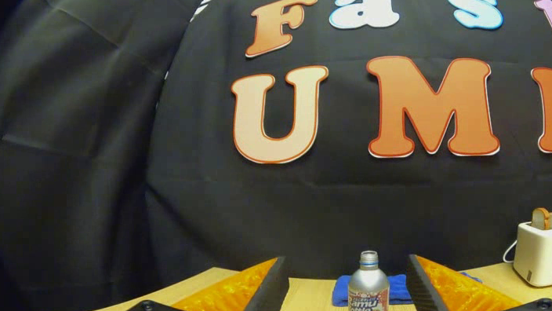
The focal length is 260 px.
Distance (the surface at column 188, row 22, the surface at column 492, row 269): 162cm
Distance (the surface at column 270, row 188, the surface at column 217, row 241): 25cm
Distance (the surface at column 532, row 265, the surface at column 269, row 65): 95cm
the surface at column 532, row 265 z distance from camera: 26cm
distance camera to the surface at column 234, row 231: 67cm
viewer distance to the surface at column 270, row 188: 65cm
